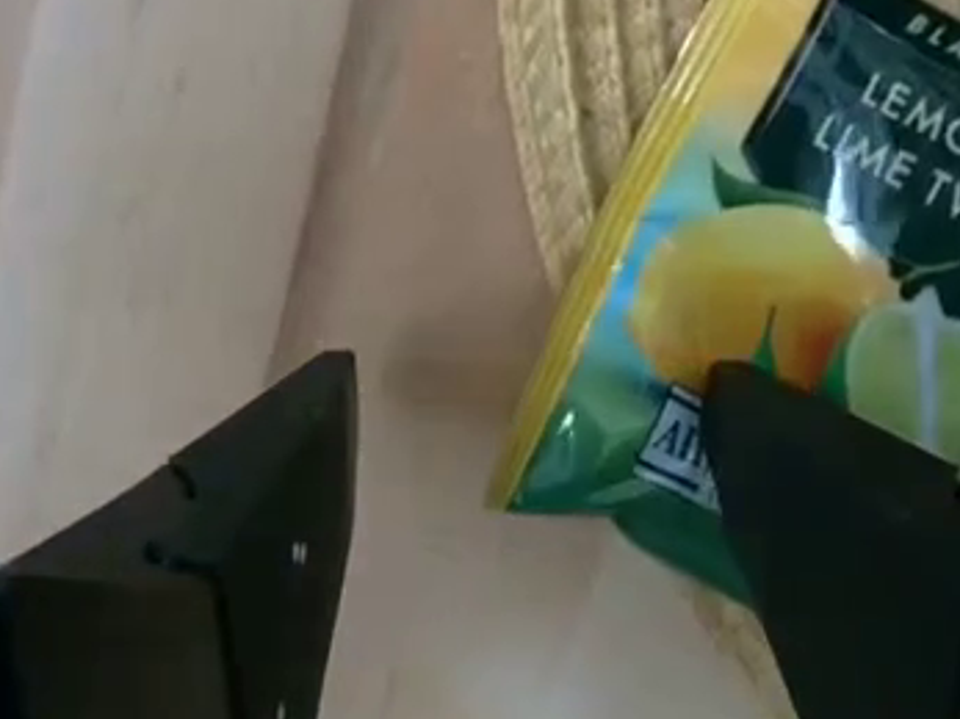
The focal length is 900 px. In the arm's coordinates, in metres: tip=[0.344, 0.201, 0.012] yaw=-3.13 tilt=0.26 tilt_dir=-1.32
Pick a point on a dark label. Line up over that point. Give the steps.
Dark label: at (958, 153)
Spot straight below the gripper: (547, 397)
Gap right in the picture ~ 0.044 m
Gap up in the picture ~ 0.029 m
Picture right, in the arm's axes = (cos(yaw), sin(yaw)) = (cos(-3.13), sin(-3.13)) = (-1.000, -0.012)
Picture up, in the arm's axes = (-sin(yaw), cos(yaw)) = (0.012, -1.000)
Move = gap right * picture right + gap up * picture up = 0.044 * (-1.000, -0.012) + 0.029 * (0.012, -1.000) = (-0.044, -0.030) m
Target = tip + move = (0.344, 0.201) + (-0.044, -0.030) = (0.300, 0.171) m
Length of the move = sqrt((-0.044)**2 + (-0.030)**2) = 0.053 m
Lined up before moving (within 0.02 m)? 0.053 >= 0.02, so no
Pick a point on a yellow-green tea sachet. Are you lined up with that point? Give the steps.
Yellow-green tea sachet: at (903, 222)
Spot straight below the gripper: (547, 397)
Gap right in the picture ~ 0.038 m
Gap up in the picture ~ 0.022 m
Picture right, in the arm's axes = (cos(yaw), sin(yaw)) = (cos(-3.13), sin(-3.13)) = (-1.000, -0.012)
Picture up, in the arm's axes = (-sin(yaw), cos(yaw)) = (0.012, -1.000)
Move = gap right * picture right + gap up * picture up = 0.038 * (-1.000, -0.012) + 0.022 * (0.012, -1.000) = (-0.038, -0.022) m
Target = tip + move = (0.344, 0.201) + (-0.038, -0.022) = (0.306, 0.179) m
Length of the move = sqrt((-0.038)**2 + (-0.022)**2) = 0.044 m
Lined up (within 0.02 m)? 0.044 >= 0.02, so no
